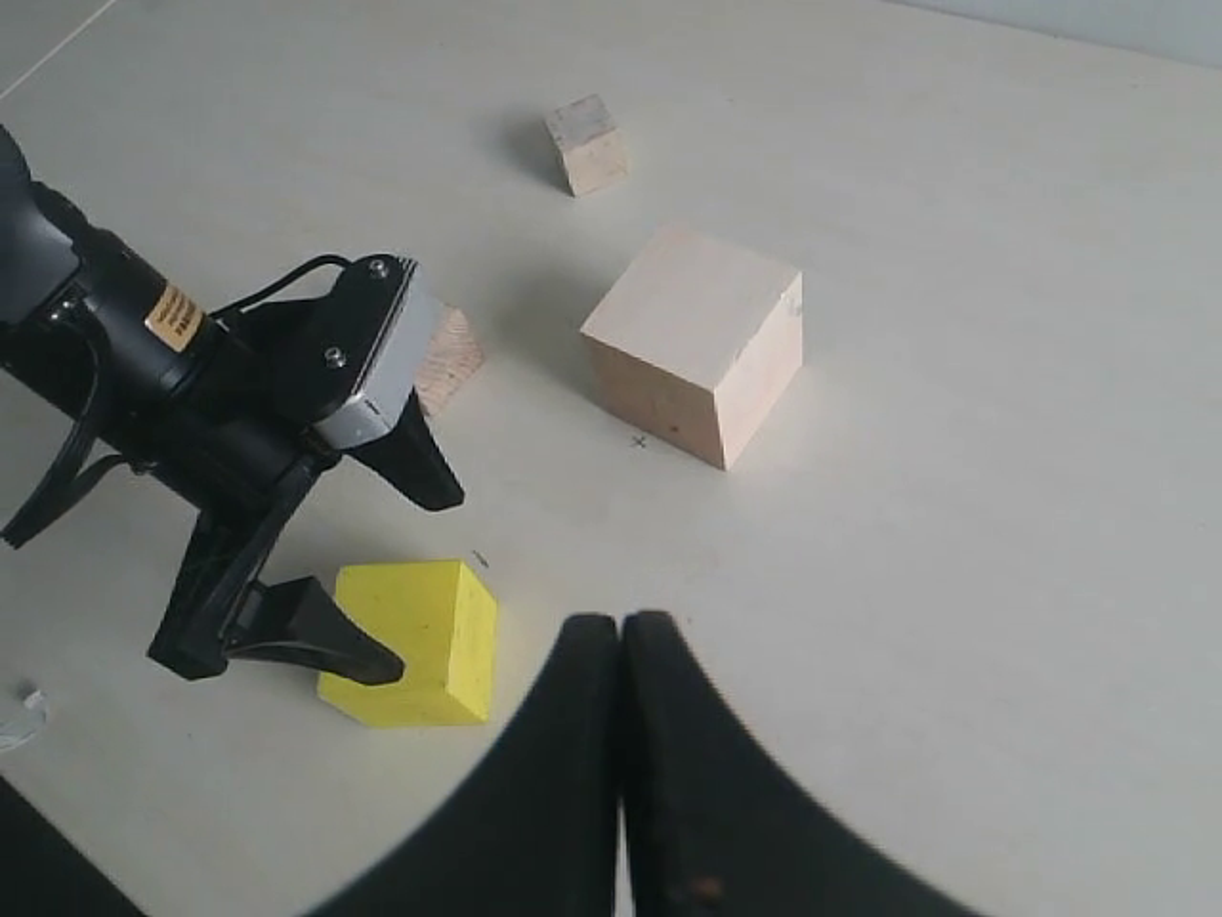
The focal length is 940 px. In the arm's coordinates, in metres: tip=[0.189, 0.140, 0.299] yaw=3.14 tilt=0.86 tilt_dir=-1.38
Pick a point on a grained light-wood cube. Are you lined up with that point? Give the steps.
Grained light-wood cube: pixel (453, 356)
Going straight down, the gripper lands at: (757, 849)
Gap right in the image ≈ -0.154 m
Gap up in the image ≈ 0.257 m
Image right, in the arm's axes = (cos(yaw), sin(yaw)) = (cos(3.14), sin(3.14)) = (-1.000, 0.002)
Image up, in the arm's axes = (-sin(yaw), cos(yaw)) = (-0.002, -1.000)
Move = gap right × image right + gap up × image up = -0.154 × (-1.000, 0.002) + 0.257 × (-0.002, -1.000) = (0.153, -0.257) m
New position = tip + move = (0.189, 0.140) + (0.153, -0.257) = (0.342, -0.117) m
Distance to move = √(0.153² + (-0.257)²) = 0.299 m
Lined up (within 0.02 m)? 0.299 ≥ 0.02, so no
